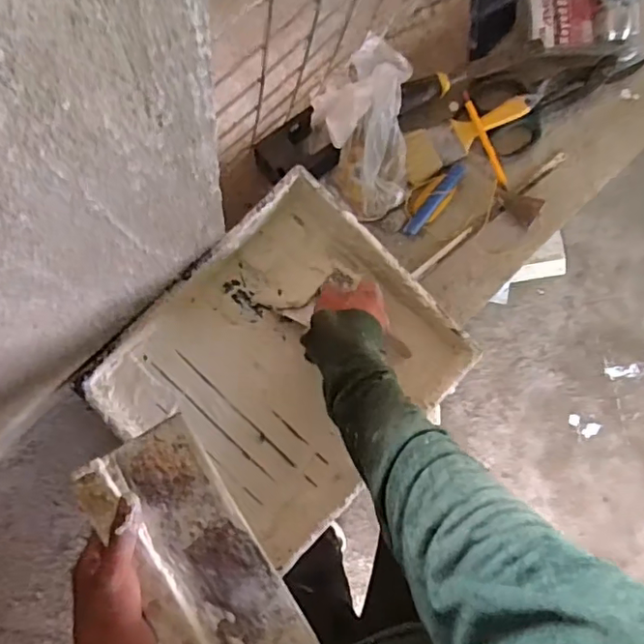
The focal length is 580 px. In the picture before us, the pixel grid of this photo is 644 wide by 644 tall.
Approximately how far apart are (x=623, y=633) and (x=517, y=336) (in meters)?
1.223

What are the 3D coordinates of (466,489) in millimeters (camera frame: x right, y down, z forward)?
(102, 119, 409)

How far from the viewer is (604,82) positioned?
0.734 metres

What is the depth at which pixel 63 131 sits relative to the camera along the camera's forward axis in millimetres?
195

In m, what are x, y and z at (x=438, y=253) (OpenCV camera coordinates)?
(0.143, -0.084, 0.708)

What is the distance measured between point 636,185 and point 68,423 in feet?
4.753

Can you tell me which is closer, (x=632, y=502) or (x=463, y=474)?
(x=463, y=474)

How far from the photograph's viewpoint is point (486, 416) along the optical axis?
56.32 inches

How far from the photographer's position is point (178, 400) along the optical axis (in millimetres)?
618

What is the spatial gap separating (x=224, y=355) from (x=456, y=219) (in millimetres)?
325

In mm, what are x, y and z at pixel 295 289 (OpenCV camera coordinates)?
(-30, -37, 657)

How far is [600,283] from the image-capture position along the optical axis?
4.821 feet

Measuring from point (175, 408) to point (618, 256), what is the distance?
4.355 ft

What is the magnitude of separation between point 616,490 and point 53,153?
1.584 metres

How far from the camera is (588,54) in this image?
71.2 centimetres

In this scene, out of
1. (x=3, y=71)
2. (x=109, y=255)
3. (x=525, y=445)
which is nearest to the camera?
(x=3, y=71)

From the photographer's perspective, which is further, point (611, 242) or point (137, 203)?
point (611, 242)

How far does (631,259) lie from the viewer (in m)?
1.504

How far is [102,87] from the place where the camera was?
192mm

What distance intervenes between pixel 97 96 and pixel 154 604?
44.0 cm

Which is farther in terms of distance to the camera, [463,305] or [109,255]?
[463,305]

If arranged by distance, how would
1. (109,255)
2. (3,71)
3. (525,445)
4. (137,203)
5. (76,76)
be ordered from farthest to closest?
(525,445)
(109,255)
(137,203)
(76,76)
(3,71)

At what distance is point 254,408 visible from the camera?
25.55 inches
